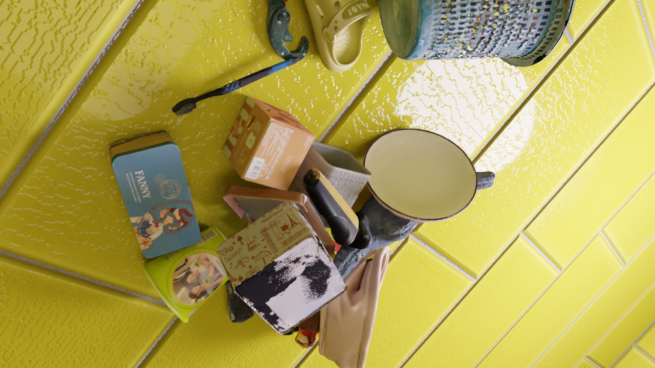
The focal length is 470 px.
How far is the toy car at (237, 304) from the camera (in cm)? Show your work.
Endpoints: (225, 283), (252, 317)
True size ≈ 7.6 cm
Size in the image = √((252 − 225)² + (317 − 283)²) = 43 px
Distance = focal length × true size / size in the image = 470 × 7.6 / 43 = 83.1 cm
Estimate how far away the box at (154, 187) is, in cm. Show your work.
Endpoints: (138, 136), (176, 250)
True size ≈ 16.7 cm
Size in the image = √((176 − 138)² + (250 − 136)²) = 120 px
Distance = focal length × true size / size in the image = 470 × 16.7 / 120 = 65.4 cm
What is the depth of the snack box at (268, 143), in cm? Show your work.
Endpoints: (284, 110), (250, 182)
True size ≈ 11.3 cm
Size in the image = √((284 − 250)² + (182 − 110)²) = 80 px
Distance = focal length × true size / size in the image = 470 × 11.3 / 80 = 66.4 cm
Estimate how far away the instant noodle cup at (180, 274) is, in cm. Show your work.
Endpoints: (151, 283), (226, 238)
True size ≈ 13.5 cm
Size in the image = √((226 − 151)² + (283 − 238)²) = 87 px
Distance = focal length × true size / size in the image = 470 × 13.5 / 87 = 72.9 cm
